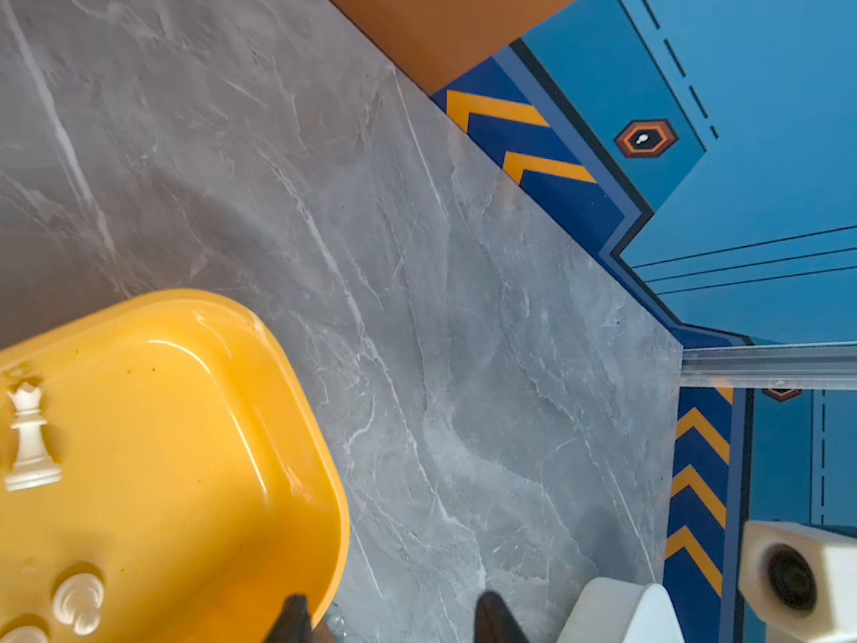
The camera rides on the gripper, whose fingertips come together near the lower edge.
How far ahead along the tool axis is the yellow tray at pixel x=185, y=446 from the TCP (cm)? Number only.
Answer: 14.7
Before grasping the yellow tray at pixel x=185, y=446, does the gripper need to go left?
Answer: yes
